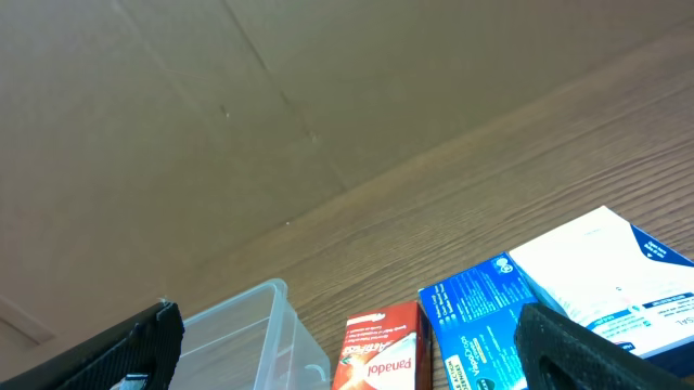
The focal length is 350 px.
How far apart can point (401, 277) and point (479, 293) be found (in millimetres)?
115

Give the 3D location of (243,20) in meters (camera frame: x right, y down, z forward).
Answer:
(-0.151, -0.261, 0.526)

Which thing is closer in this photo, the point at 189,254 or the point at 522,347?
the point at 522,347

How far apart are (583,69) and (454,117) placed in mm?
207

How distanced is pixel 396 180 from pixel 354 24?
250 mm

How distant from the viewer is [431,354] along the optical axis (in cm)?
28.5

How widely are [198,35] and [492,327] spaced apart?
55.3cm

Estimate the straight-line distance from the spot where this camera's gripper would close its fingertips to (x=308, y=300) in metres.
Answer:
0.36

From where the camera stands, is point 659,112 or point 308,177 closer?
point 659,112

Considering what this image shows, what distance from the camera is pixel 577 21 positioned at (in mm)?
517

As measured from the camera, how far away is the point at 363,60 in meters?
0.55

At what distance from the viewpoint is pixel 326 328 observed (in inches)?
14.94

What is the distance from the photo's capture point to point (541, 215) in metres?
0.35

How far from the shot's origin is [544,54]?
539mm

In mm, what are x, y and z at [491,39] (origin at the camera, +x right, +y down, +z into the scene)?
(225, -234, 531)

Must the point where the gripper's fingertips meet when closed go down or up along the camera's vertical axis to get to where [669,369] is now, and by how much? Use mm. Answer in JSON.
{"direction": "down", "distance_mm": 60}

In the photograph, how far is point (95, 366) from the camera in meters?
0.07

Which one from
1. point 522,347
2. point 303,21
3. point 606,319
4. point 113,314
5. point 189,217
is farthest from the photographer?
point 113,314

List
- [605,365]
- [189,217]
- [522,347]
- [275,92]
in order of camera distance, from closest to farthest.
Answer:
[605,365]
[522,347]
[275,92]
[189,217]

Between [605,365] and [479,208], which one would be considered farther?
[479,208]

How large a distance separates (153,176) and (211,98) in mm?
198

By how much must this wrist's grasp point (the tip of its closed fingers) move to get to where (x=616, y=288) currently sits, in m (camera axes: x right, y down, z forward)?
(0.169, 0.024, 0.120)

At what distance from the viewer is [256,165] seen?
63.7 centimetres

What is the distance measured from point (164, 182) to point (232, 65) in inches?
10.37

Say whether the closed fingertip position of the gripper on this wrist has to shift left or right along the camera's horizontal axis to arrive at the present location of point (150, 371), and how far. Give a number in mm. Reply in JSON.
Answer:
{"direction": "left", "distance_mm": 46}

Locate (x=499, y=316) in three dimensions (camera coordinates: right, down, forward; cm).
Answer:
(11.2, 8.9, 25.2)

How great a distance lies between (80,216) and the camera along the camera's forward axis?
2.287ft
